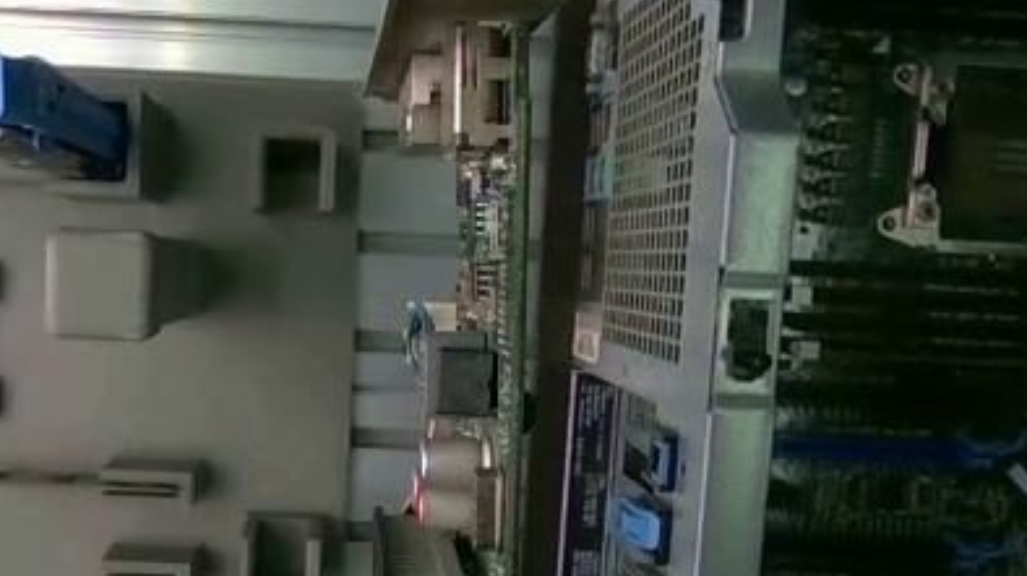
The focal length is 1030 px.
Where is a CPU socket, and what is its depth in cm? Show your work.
Pixel: (1017, 139)
Edges: (1002, 253), (1017, 58)
Size in pixels = √((1017 − 1002)² + (253 − 58)²) = 196 px
Real size ≈ 7.4 cm
Distance from the camera = focal length × real size / size in pixels = 1030 × 7.4 / 196 = 38.9 cm
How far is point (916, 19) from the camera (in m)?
0.38
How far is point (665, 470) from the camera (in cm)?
27.5
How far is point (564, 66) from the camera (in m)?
0.39
